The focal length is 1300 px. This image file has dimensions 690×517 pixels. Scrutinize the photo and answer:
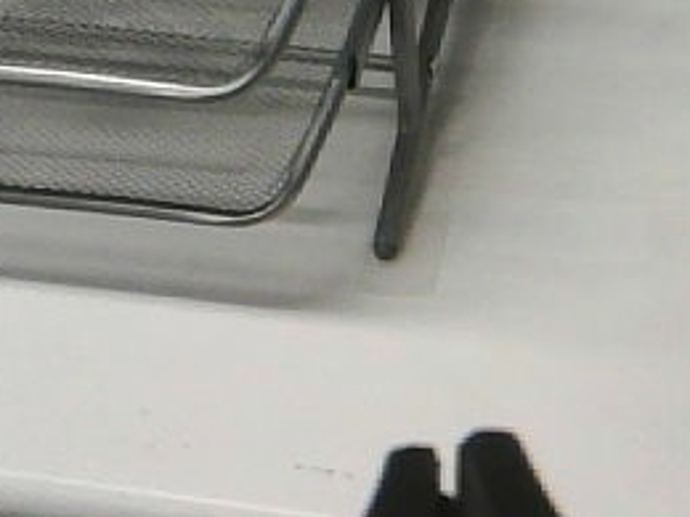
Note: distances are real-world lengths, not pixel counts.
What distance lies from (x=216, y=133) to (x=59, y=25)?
0.110 meters

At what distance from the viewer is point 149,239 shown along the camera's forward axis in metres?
0.520

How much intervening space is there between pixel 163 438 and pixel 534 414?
0.128 metres

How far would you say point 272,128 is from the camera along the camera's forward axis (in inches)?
20.25

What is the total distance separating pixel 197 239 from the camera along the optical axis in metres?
0.518

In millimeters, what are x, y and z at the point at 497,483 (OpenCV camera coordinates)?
(12, 18, 103)

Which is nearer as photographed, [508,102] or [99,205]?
[99,205]

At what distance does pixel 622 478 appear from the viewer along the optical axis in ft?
1.402

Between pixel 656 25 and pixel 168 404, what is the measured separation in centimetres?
26.9

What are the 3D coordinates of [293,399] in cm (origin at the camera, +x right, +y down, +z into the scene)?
(-1.8, 4.9, 46.4)

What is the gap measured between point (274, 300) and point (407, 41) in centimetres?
11.3

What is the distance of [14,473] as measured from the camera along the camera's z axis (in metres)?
0.461

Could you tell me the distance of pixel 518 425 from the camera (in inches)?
17.55

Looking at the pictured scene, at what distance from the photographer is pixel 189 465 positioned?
453 mm

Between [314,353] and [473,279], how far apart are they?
2.59 inches

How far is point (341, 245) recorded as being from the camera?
506mm

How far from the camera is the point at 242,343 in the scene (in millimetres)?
483

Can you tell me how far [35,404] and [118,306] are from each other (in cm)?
4.7

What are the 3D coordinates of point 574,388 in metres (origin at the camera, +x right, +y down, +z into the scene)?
(0.080, 0.045, 0.451)
